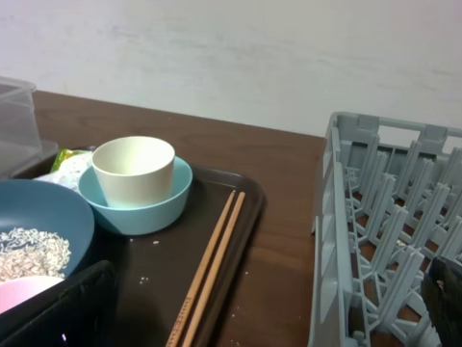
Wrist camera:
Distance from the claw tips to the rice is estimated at 29.8 centimeters.
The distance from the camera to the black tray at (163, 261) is 30.5 centimeters.
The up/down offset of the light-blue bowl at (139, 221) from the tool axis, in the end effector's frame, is 9.8 centimeters down.
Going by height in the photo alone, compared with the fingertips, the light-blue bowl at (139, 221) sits higher.
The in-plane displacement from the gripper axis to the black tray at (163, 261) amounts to 10.2 centimeters left and 13.5 centimeters down.
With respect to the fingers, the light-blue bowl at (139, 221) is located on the left.
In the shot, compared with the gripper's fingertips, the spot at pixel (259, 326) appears lower.
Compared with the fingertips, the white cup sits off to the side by 13.9 centimeters left.
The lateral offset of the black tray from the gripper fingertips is 10.2 centimeters left.
